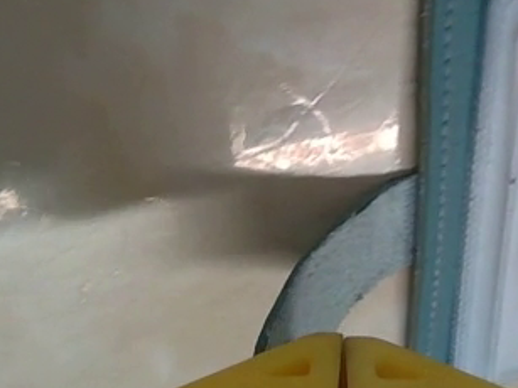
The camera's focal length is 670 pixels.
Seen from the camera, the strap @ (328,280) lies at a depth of 13.0 cm.
